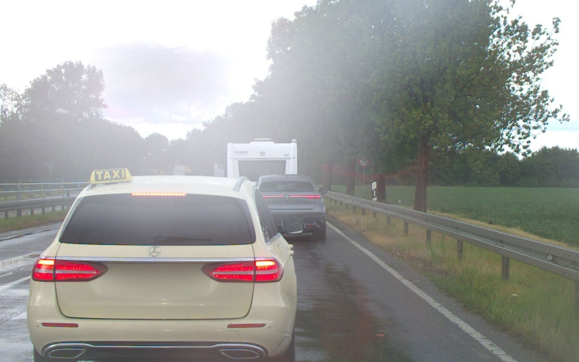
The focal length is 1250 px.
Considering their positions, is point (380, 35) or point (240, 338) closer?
point (240, 338)

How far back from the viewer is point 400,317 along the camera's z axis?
13.4m

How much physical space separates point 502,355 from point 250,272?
3.42m

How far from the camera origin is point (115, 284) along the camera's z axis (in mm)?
7637

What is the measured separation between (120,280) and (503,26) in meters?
42.5

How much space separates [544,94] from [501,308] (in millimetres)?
35105

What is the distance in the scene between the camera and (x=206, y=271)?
785 cm

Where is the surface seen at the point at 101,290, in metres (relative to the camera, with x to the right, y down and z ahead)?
(-1.18, 0.68, 7.85)

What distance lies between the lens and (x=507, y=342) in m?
11.2

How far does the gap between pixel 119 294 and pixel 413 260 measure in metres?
13.9

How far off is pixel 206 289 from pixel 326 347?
2.74 feet

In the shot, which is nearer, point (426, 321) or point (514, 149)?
point (426, 321)

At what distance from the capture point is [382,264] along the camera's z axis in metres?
20.6

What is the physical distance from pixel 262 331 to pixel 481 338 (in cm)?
413

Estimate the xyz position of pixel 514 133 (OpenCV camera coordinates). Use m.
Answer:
(8.75, -1.82, 48.27)

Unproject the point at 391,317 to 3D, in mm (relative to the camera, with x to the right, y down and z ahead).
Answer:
(1114, 1465, 13503)

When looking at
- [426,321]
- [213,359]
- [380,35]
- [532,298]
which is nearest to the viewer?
[213,359]

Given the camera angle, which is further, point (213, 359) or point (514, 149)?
point (514, 149)

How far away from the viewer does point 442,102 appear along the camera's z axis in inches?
1971

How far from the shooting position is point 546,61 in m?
49.9

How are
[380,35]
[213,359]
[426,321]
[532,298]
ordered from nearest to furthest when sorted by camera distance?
[213,359]
[426,321]
[532,298]
[380,35]

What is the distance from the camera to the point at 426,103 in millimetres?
53049

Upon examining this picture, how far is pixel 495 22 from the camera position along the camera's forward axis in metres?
47.8
